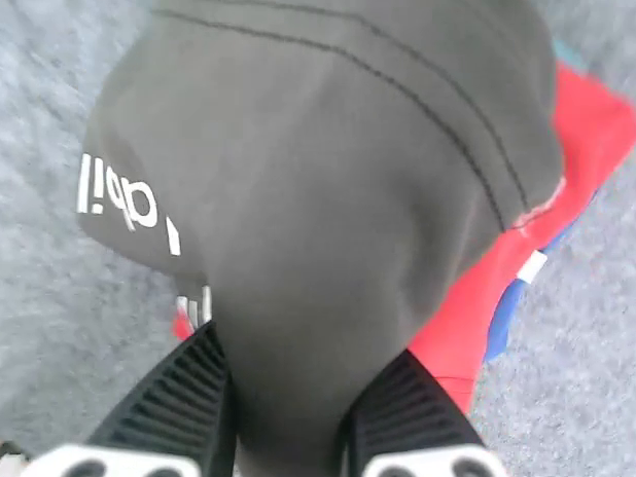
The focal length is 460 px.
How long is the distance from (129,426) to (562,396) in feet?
0.998

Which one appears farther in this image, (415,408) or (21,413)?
(21,413)

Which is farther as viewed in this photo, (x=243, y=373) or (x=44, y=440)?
(x=44, y=440)

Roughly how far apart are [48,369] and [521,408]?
0.284 m

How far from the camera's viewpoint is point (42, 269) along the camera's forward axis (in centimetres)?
23.3

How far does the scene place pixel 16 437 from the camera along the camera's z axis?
254 mm

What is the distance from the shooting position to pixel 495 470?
7.2 cm

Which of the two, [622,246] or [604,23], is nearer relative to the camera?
[604,23]

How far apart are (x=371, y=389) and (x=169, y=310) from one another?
176mm

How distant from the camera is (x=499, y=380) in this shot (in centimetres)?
29.5

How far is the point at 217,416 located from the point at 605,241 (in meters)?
0.269

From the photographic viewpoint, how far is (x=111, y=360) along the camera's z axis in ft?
0.824

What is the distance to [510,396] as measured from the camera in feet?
0.983

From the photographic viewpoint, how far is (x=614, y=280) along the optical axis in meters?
0.286

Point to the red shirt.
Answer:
(574, 155)

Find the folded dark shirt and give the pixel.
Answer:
(326,144)

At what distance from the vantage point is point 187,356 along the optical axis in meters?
0.104

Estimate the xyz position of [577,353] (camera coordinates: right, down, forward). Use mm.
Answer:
(167, 74, 297)

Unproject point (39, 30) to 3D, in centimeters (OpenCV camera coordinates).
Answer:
(-12.2, -9.2, 20.6)
